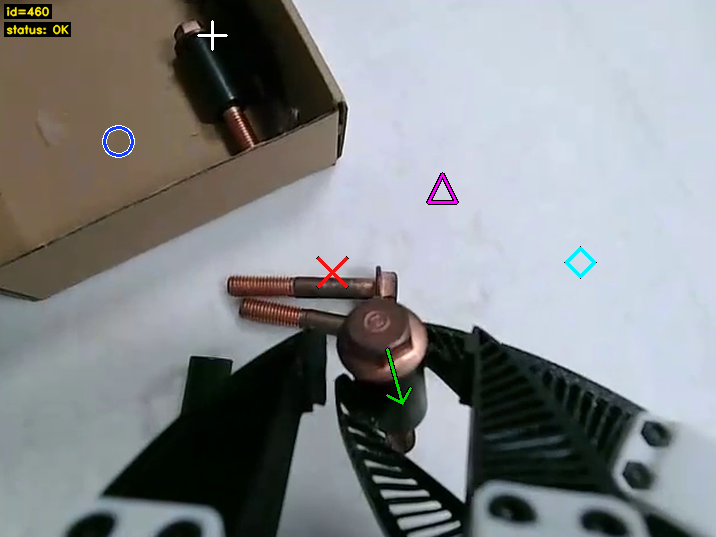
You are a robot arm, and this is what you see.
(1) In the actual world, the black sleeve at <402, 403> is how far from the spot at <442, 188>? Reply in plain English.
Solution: It's about 0.148 m.
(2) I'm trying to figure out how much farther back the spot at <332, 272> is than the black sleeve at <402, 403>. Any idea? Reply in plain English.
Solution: by 0.112 m
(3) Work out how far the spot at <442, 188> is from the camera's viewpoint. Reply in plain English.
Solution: Close to 0.256 m.
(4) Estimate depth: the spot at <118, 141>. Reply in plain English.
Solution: It's 0.246 m away.
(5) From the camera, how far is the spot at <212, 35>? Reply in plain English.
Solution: 0.244 m from the camera.
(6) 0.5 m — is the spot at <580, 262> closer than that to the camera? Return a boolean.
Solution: True
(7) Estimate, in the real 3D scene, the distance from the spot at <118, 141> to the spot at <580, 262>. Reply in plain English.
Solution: 0.228 m or so.
